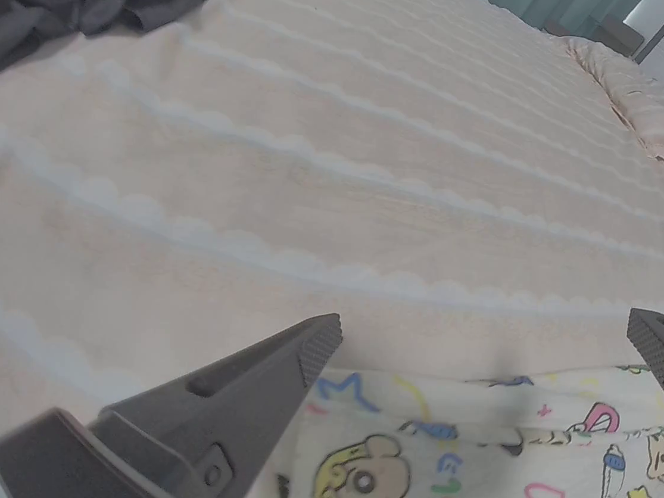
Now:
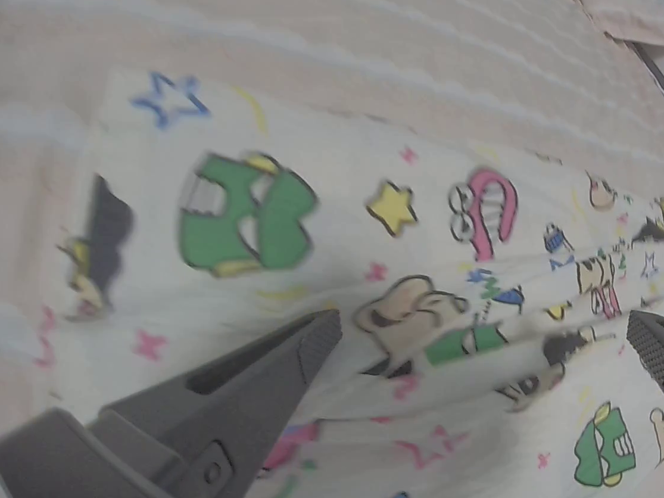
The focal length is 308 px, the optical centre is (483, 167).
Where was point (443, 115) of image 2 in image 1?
[549, 339]
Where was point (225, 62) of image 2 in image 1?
[360, 323]
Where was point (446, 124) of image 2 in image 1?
[553, 348]
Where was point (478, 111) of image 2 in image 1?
[575, 322]
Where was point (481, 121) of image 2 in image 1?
[578, 333]
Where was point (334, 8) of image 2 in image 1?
[444, 226]
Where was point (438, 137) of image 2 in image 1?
[549, 366]
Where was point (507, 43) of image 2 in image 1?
[586, 219]
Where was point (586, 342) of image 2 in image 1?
out of view
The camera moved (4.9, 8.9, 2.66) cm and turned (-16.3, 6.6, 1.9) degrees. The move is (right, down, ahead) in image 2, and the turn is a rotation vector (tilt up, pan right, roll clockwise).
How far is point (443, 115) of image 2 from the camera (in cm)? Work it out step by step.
Match in image 1: (549, 339)
Lens distortion: too large to triangulate
Estimated depth ≈ 19.2 cm
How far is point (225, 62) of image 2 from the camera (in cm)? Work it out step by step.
Match in image 1: (360, 323)
Lens distortion: too large to triangulate
Estimated depth ≈ 11.7 cm
